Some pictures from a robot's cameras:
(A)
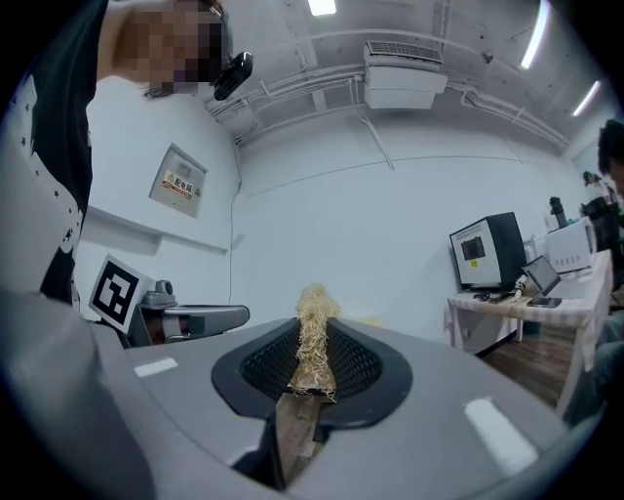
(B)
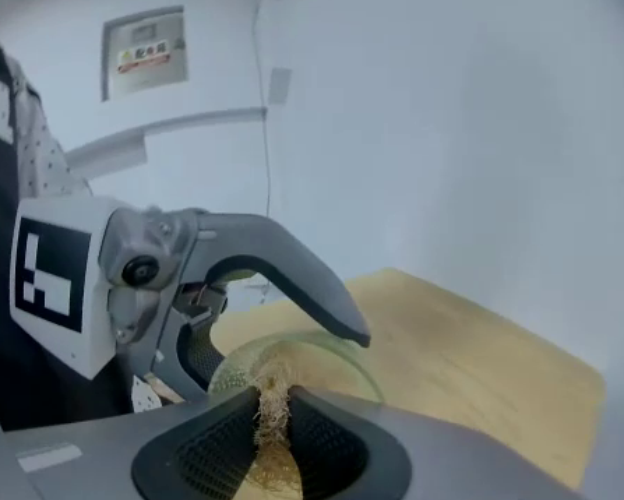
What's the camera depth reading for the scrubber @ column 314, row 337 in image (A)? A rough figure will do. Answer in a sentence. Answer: Looking through the camera, the scrubber @ column 314, row 337 in image (A) is about 0.1 meters away.
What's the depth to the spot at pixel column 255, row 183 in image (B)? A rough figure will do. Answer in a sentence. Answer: The range from the camera to the spot at pixel column 255, row 183 in image (B) is 1.2 meters.
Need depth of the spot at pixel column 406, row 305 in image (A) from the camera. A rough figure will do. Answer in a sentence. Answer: From the lens, the spot at pixel column 406, row 305 in image (A) is about 1.0 meters away.
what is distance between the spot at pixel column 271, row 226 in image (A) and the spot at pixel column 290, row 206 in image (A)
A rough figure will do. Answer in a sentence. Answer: Going straight from the spot at pixel column 271, row 226 in image (A) to the spot at pixel column 290, row 206 in image (A) covers 0.3 meters.
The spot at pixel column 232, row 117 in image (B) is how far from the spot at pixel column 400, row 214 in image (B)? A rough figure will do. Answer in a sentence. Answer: distance from the spot at pixel column 400, row 214 in image (B) to the spot at pixel column 232, row 117 in image (B) is roughly 1.0 meters
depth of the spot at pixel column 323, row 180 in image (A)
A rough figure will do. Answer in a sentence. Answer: The distance from the camera to the spot at pixel column 323, row 180 in image (A) is 1.5 meters.
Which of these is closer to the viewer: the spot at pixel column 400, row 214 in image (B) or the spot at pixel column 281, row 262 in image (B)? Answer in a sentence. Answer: Weighing the spot at pixel column 400, row 214 in image (B) against the spot at pixel column 281, row 262 in image (B) for camera distance, the nearer is the spot at pixel column 281, row 262 in image (B).
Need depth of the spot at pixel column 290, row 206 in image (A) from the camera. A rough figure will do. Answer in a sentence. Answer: As far as I can tell, the spot at pixel column 290, row 206 in image (A) is 1.5 meters from the camera.
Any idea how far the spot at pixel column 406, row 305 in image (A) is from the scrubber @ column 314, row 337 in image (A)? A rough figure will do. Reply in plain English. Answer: Straight-line distance, the spot at pixel column 406, row 305 in image (A) to the scrubber @ column 314, row 337 in image (A): 1.3 meters.
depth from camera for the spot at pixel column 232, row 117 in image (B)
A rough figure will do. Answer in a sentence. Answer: Looking through the camera, the spot at pixel column 232, row 117 in image (B) is about 1.0 meters away.
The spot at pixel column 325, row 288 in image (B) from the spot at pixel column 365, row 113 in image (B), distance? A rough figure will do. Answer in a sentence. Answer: The spot at pixel column 365, row 113 in image (B) lies at a distance from the spot at pixel column 325, row 288 in image (B) of about 0.7 meters.
